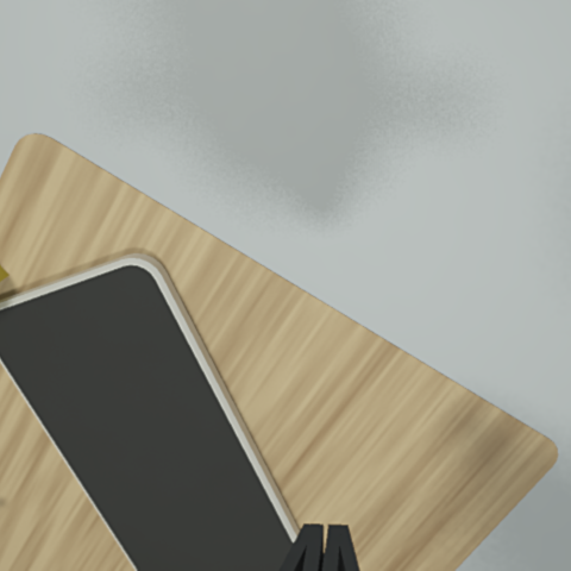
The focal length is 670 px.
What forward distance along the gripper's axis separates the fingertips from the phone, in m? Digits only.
0.117
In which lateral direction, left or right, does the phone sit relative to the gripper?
left
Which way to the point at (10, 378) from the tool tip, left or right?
left
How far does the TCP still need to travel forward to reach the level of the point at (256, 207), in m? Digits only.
0.127
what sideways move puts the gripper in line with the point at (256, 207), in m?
0.035 to the left
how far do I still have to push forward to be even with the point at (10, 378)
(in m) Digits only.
0.125
